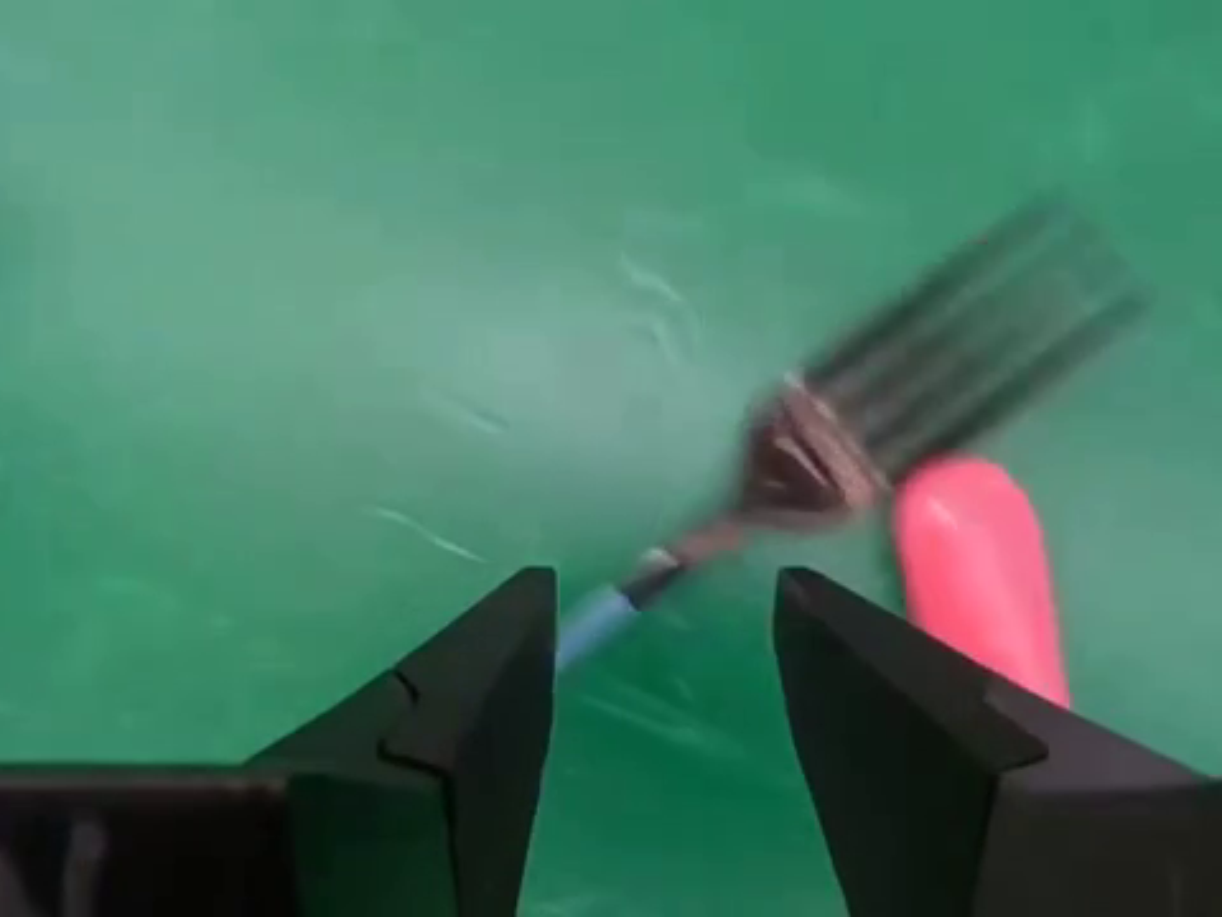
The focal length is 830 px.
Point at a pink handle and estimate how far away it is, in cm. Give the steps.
Position in the image: (968, 523)
Edge pixels: (910, 598), (1048, 574)
Apparent size = sqrt((1048 - 910)^2 + (598 - 574)^2) = 140 px
Physical size: about 2.0 cm
Depth = focal length * physical size / apparent size = 830 * 2.0 / 140 = 11.9 cm
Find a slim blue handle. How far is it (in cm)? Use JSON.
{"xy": [607, 612], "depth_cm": 12.3}
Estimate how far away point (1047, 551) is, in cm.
11.9
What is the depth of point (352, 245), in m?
0.13
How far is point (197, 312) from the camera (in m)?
0.13
